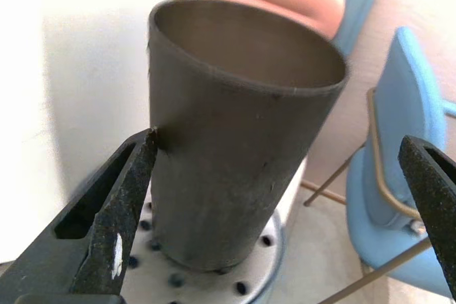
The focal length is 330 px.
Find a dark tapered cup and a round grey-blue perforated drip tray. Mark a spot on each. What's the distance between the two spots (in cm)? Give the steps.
Dark tapered cup: at (229, 159), depth ≈ 13.0 cm
Round grey-blue perforated drip tray: at (209, 296), depth ≈ 18.1 cm
Gap in the image plane ≈ 7.7 cm
Depth gap = 18.1 - 13.0 = 5.1 cm
Straight-line distance = √(gap in the image plane² + depth gap²) = √(7.7² + 5.1²) = 9.2 cm
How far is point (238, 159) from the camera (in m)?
0.129
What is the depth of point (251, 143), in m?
0.124
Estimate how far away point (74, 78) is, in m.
0.159
